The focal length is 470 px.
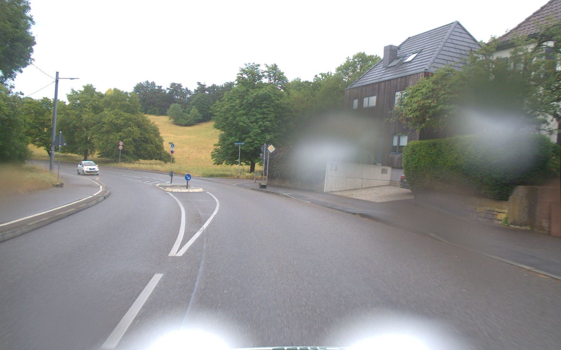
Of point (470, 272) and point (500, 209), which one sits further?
point (500, 209)

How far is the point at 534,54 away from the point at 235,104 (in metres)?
41.4

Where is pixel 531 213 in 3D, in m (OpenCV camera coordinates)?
(6.48, 1.03, 12.39)

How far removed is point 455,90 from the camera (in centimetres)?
1500

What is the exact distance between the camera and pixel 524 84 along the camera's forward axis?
1733 cm

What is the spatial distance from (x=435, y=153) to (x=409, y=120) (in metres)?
1.45

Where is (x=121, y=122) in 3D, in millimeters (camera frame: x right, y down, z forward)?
(-26025, -7564, 74853)

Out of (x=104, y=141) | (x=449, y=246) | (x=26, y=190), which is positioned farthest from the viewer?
(x=104, y=141)

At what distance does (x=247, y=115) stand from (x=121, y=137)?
87.1 ft

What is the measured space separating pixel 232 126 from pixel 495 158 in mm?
45529

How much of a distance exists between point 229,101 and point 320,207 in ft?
132

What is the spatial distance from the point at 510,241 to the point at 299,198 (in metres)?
15.7

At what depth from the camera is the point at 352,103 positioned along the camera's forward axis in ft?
126

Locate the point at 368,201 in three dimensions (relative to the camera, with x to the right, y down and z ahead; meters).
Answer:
(4.16, 1.41, 23.52)

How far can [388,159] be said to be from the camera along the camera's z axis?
33.3 meters

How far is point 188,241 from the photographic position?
10529 millimetres

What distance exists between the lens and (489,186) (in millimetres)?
13849

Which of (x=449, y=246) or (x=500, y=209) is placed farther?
(x=500, y=209)

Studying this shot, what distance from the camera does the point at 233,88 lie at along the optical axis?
5751 centimetres

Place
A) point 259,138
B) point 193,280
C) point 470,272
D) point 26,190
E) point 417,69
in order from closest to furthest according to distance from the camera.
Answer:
1. point 193,280
2. point 470,272
3. point 26,190
4. point 417,69
5. point 259,138

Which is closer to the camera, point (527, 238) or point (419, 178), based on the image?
point (527, 238)

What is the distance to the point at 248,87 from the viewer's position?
58.4m

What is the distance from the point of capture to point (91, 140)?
76033 millimetres
